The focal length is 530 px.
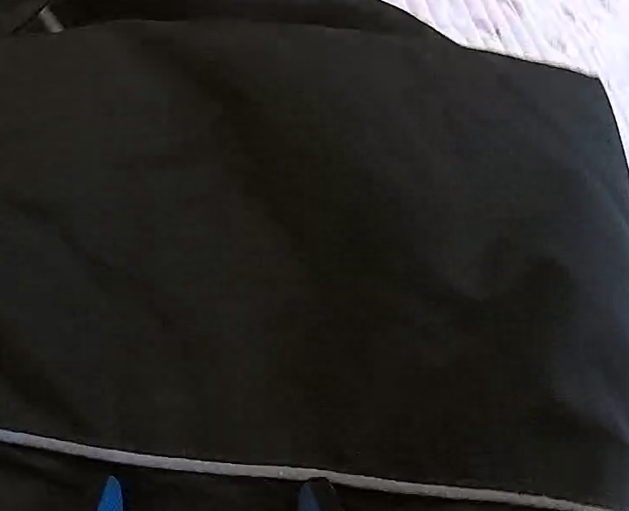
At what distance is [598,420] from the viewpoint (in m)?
0.118

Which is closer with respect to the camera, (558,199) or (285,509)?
(285,509)

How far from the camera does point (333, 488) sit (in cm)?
10.3

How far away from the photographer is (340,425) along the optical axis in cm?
11.4

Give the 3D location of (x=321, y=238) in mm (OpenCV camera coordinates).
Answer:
(2, -4, 126)

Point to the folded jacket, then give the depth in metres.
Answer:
(125, 214), 0.121 metres

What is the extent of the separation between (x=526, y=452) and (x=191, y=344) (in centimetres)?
8.5

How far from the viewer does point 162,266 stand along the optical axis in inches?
4.69

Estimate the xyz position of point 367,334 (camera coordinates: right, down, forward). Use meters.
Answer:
(0.013, 0.018, 0.122)

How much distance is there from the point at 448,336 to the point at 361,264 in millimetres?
27

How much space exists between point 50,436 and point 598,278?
146mm

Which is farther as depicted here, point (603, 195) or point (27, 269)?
point (603, 195)

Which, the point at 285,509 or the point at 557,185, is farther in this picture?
the point at 557,185

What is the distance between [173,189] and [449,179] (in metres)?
0.069

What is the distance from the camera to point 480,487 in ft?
0.366

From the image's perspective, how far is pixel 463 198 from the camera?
0.431 feet

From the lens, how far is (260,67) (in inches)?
5.37

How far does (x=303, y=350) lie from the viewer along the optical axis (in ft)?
0.390
